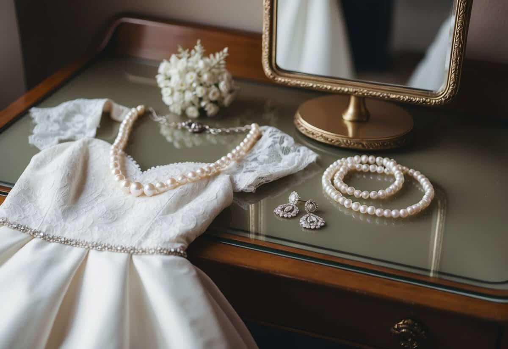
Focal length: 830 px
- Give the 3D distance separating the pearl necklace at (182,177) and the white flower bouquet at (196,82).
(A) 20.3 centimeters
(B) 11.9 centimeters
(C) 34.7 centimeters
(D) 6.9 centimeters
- A
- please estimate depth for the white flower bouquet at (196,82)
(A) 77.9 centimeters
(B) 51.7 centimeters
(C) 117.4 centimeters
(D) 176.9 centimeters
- C
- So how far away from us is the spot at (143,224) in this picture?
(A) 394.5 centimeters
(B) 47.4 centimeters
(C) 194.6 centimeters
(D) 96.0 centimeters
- D
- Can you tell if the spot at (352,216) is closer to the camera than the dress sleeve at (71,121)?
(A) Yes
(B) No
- A
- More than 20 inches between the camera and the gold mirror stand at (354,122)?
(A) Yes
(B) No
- A
